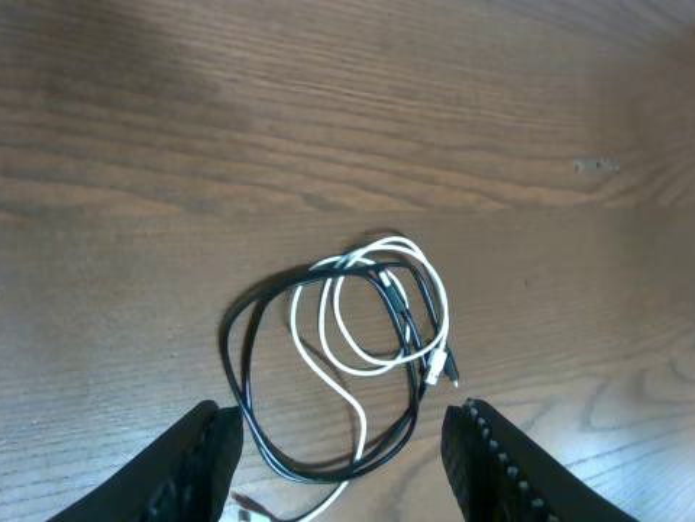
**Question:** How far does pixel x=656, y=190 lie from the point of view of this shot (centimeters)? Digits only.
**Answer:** 56.1

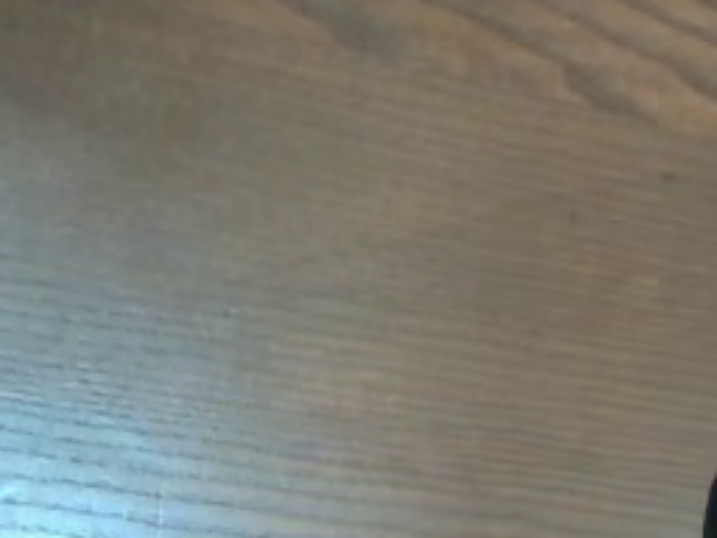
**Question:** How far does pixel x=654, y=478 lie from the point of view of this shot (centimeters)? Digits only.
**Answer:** 33.3

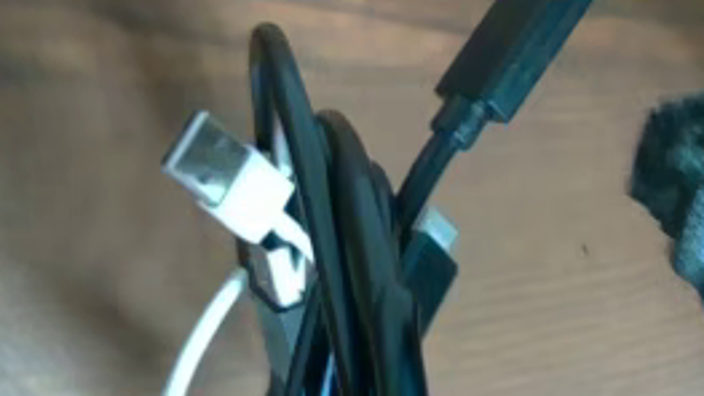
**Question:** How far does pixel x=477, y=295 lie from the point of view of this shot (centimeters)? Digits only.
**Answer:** 30.2

